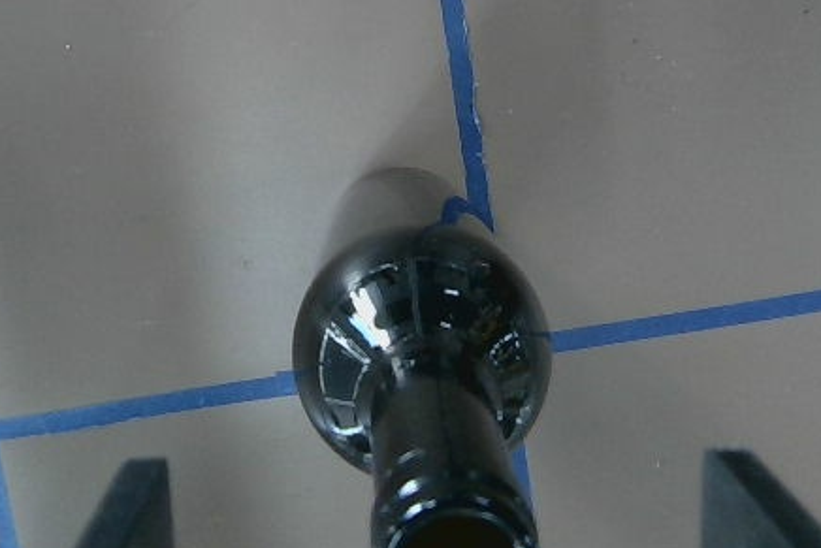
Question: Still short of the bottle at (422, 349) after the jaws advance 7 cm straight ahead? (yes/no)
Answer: no

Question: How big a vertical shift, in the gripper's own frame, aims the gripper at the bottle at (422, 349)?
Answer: I'd say 0.6 cm up.

